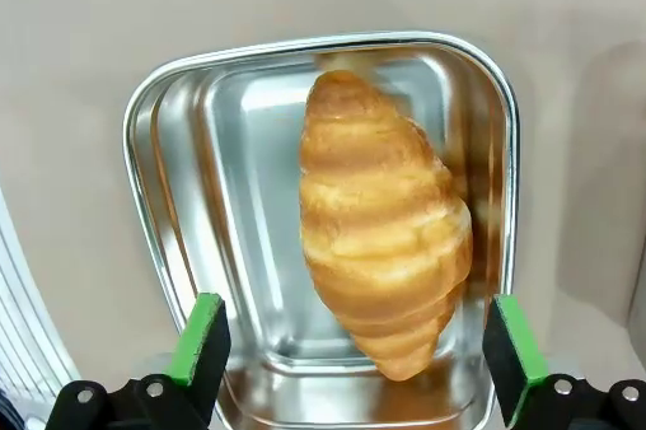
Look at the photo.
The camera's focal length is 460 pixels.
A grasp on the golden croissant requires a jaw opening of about 6.7 cm.
